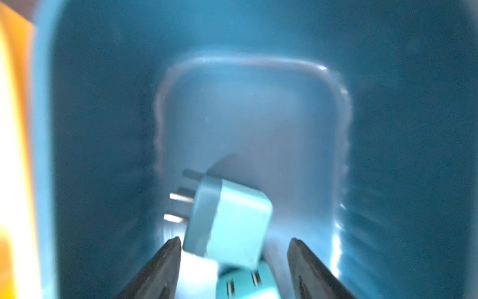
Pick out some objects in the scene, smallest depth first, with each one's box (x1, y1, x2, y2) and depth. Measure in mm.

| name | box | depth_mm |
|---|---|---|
| white power adapter | [170, 176, 273, 269] | 98 |
| white power adapter | [216, 261, 281, 299] | 107 |
| blue plastic bin | [31, 0, 478, 299] | 118 |

